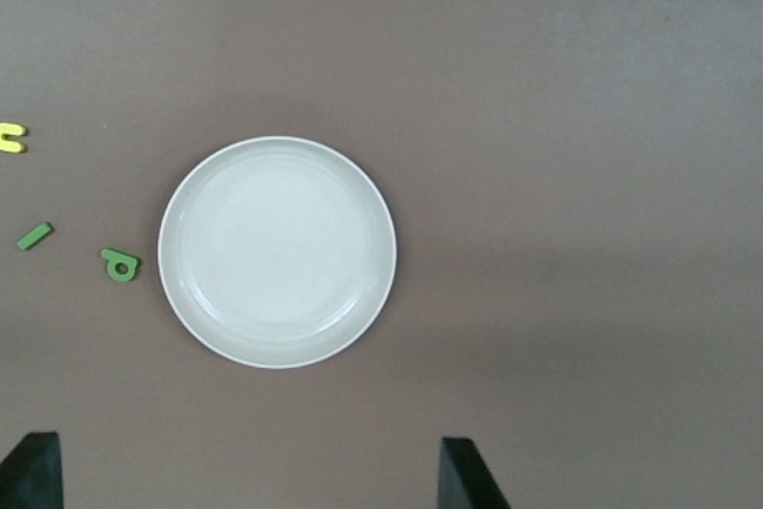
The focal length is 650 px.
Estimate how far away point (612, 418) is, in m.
0.59
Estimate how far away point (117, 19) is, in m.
0.53
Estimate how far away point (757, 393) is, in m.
0.59
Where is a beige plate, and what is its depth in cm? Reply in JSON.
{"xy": [276, 253], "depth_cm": 55.8}
